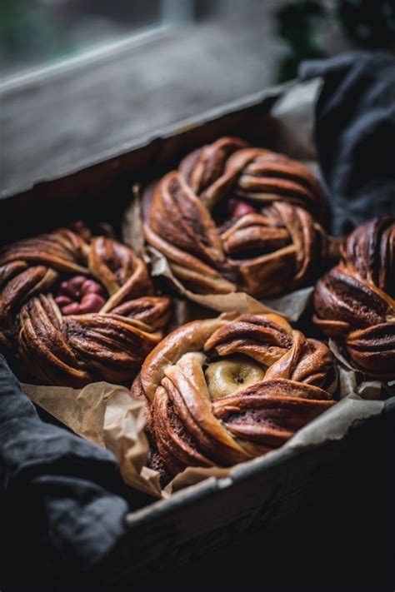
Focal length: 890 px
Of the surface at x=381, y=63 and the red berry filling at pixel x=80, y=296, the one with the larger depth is the surface at x=381, y=63.
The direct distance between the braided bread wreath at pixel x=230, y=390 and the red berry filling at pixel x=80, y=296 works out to 124 millimetres.
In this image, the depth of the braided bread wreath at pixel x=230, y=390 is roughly 518 millimetres.
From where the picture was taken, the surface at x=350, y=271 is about 574 millimetres away.
